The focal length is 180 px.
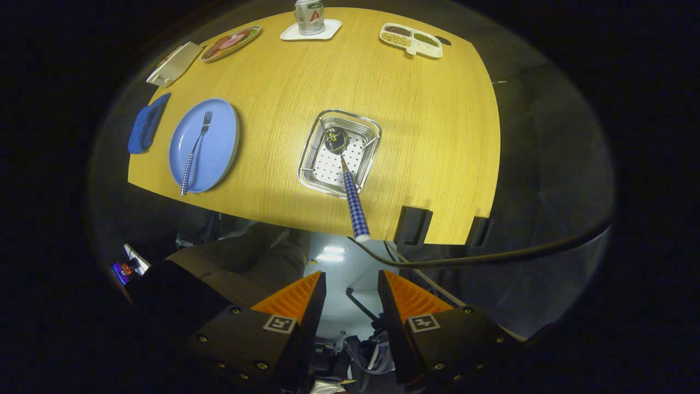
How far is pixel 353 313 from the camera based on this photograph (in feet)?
3.758

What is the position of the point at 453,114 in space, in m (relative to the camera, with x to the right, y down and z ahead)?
(0.191, -0.199, 0.268)

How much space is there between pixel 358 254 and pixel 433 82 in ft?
3.402

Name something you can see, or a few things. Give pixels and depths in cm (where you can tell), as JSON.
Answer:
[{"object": "table", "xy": [426, 137], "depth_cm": 27.7}, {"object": "blue cloth", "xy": [147, 125]}, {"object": "can", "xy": [310, 15]}, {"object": "fork", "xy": [187, 168]}, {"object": "wire cutlery holder", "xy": [314, 158]}, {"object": "spoon", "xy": [346, 174]}]

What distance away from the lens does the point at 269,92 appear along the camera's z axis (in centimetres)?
24.4

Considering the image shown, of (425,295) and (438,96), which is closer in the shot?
(425,295)

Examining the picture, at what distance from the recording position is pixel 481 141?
279 millimetres

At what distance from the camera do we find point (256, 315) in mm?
63

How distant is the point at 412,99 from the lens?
0.262 m

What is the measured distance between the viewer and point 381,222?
303 mm

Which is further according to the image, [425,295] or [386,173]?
[386,173]

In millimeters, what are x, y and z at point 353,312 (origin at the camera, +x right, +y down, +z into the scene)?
(-12, 958, 1144)

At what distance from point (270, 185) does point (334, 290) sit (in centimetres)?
109.9

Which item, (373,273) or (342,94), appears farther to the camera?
(373,273)

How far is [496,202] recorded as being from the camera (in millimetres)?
407

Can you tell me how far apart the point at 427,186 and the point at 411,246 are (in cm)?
12.2

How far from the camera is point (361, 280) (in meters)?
1.095

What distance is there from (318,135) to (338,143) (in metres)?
0.037
